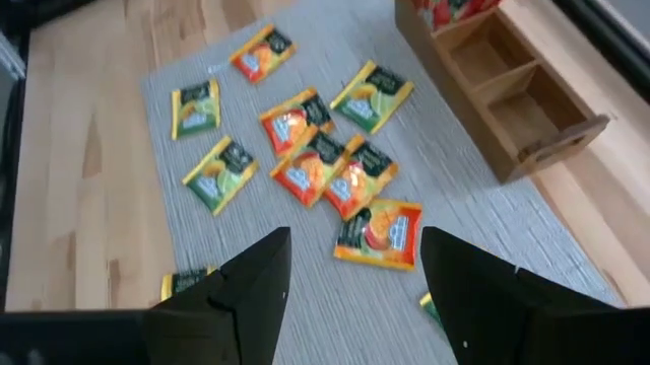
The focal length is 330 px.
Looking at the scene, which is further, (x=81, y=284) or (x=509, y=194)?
(x=81, y=284)

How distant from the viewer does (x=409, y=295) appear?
29.5 cm

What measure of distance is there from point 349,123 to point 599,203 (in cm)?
24.8

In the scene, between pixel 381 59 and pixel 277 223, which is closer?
pixel 277 223

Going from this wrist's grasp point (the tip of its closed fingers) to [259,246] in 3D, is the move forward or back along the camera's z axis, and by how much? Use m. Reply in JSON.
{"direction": "back", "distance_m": 0.022}

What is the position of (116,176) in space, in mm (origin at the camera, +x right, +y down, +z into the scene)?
(-275, -7, 416)

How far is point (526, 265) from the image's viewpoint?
0.284 meters

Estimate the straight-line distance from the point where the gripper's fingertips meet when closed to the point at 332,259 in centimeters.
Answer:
22.0

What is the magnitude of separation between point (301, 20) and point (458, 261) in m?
0.444

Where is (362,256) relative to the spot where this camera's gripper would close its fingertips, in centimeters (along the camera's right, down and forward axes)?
(1.8, 5.2, 20.4)

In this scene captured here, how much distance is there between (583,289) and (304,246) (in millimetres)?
245

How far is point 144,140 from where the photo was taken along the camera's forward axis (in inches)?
16.85

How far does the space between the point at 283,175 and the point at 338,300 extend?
0.143 m

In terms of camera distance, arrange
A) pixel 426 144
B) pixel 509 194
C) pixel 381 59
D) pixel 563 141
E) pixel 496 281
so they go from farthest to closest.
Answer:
pixel 381 59, pixel 426 144, pixel 509 194, pixel 563 141, pixel 496 281

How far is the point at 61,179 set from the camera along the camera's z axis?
0.434 metres

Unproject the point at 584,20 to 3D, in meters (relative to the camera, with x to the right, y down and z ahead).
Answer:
(0.268, -0.172, 0.347)

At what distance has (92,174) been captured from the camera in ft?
1.396

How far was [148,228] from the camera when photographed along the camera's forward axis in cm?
37.8

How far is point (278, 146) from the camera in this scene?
1.244ft

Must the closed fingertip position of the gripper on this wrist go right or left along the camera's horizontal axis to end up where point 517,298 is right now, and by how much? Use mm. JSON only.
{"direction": "right", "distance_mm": 24}

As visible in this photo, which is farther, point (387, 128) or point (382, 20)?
point (382, 20)

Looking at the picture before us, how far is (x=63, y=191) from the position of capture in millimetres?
426

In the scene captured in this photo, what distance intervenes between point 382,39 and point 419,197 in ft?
0.690

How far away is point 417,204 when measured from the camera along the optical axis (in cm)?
32.3

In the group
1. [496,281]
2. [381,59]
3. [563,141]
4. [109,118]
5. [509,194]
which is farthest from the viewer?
[109,118]

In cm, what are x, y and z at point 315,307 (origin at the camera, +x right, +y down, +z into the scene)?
(-1.6, 11.8, 30.8)

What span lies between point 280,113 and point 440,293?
1.106ft
